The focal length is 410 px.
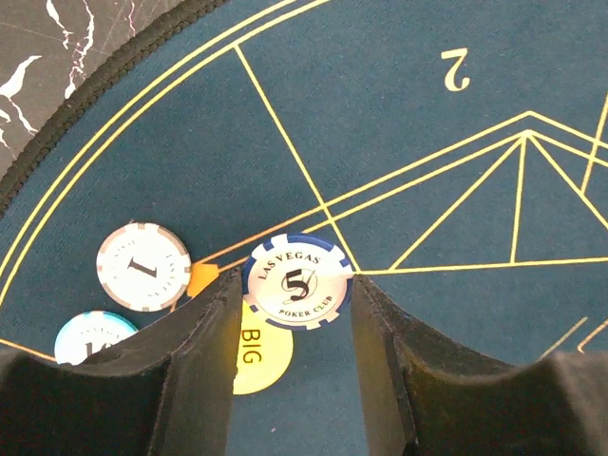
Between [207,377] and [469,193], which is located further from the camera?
[469,193]

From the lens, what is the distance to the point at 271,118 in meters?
0.170

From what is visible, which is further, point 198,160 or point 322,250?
point 198,160

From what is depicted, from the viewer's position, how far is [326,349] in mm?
196

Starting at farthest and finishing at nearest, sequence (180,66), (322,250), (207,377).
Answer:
(180,66), (322,250), (207,377)

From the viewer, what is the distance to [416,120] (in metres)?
0.173

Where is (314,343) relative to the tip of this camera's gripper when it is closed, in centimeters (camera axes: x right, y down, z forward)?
(0.8, 3.6, 4.5)

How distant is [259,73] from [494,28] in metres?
0.097

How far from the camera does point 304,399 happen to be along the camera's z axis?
20.1 centimetres

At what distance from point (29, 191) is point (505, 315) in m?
0.222

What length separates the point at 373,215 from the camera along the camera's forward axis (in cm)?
18.2

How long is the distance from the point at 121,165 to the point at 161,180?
0.68 inches

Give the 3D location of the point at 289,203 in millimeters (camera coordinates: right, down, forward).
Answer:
(-6, -10, 178)

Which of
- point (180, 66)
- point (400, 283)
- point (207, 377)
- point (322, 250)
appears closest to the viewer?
point (207, 377)

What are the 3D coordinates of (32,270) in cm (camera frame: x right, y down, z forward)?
(-11.9, 1.9, 17.8)

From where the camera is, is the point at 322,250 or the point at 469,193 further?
the point at 469,193

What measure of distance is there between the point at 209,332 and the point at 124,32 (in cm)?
13.2

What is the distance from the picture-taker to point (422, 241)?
186mm

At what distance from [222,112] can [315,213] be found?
0.057 metres

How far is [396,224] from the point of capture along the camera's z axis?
0.184 metres

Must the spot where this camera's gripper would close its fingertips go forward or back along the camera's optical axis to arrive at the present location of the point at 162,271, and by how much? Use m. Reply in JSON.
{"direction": "forward", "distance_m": 0.029}

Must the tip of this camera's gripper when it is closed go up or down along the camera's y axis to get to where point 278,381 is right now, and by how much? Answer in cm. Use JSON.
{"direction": "down", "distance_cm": 5.5}

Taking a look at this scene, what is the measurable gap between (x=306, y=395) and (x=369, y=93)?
14.4 cm

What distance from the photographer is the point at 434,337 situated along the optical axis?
88mm

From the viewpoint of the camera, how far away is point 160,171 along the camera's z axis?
0.172 meters

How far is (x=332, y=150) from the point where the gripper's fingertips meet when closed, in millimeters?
59

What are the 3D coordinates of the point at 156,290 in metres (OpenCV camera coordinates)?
(-0.065, 0.027, 0.180)
